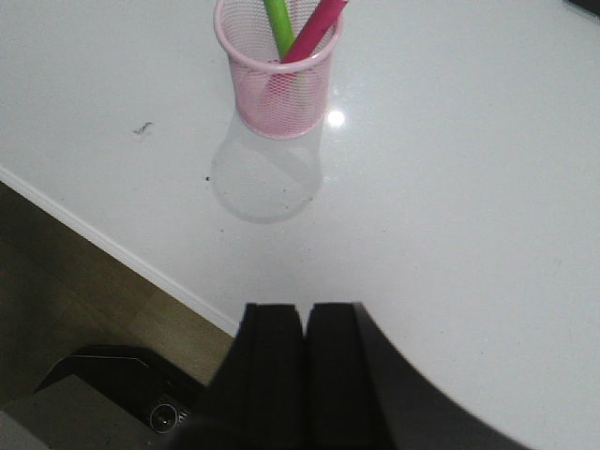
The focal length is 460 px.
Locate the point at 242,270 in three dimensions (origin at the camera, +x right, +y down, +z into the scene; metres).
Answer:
(-0.043, 0.044, 0.360)

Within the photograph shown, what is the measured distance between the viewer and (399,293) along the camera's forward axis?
355 millimetres

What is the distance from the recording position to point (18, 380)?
1.054 meters

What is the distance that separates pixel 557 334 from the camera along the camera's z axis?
1.132 feet

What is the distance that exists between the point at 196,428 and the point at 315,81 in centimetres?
29.9

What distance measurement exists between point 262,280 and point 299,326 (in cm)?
25.3

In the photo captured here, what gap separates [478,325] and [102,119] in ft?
1.156

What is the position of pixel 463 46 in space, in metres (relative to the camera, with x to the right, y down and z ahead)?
(0.157, -0.158, 0.438)

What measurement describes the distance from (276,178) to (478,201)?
0.169 m

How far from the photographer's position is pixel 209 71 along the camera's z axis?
425mm

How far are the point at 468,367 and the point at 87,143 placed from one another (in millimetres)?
353

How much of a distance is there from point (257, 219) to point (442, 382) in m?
0.184

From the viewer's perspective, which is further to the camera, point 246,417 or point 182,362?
point 182,362

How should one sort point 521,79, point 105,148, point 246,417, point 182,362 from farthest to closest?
point 182,362 → point 521,79 → point 105,148 → point 246,417

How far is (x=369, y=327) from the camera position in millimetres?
104

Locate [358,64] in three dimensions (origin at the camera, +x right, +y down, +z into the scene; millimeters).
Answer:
(57, -139, 429)

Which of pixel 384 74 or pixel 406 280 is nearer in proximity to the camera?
pixel 406 280

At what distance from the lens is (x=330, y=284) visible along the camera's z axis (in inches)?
14.04

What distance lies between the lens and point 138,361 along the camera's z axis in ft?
3.429

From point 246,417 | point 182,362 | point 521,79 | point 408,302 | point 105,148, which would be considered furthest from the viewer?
point 182,362

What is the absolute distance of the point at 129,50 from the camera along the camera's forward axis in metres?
0.432

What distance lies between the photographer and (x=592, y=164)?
395 mm
